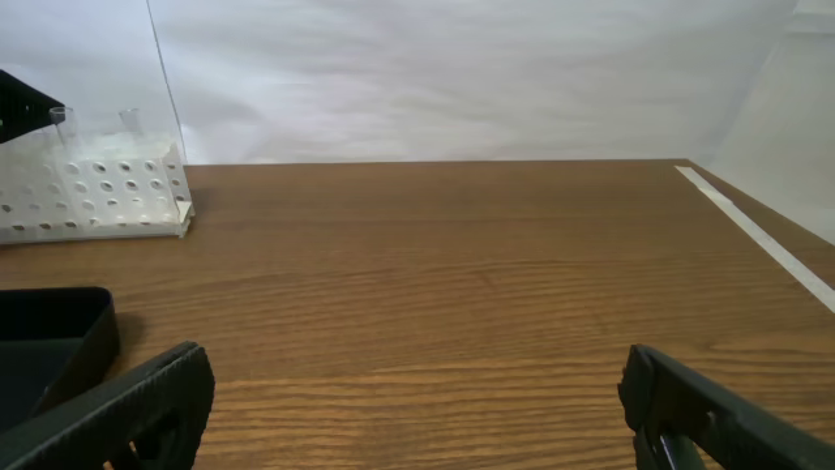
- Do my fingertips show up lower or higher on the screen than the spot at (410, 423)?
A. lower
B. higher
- B. higher
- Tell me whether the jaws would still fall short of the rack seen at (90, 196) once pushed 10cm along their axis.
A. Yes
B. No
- A. Yes
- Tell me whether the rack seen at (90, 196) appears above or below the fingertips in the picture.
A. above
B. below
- A. above
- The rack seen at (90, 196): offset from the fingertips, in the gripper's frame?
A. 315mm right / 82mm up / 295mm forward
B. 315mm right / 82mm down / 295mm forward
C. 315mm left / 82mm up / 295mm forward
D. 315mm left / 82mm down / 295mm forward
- D. 315mm left / 82mm down / 295mm forward
